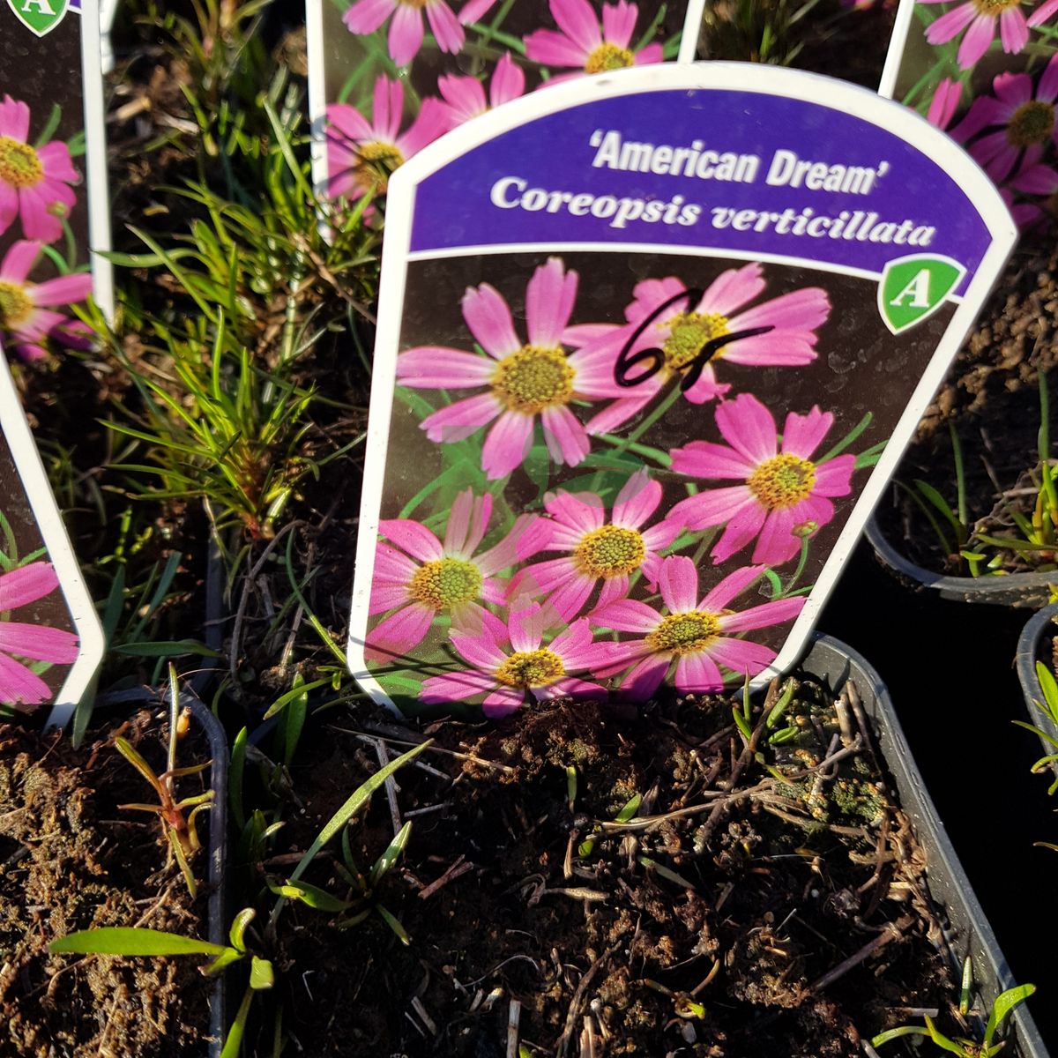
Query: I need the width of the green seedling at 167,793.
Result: about 1.3 centimetres
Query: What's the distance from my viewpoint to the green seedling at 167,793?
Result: about 19.0 centimetres
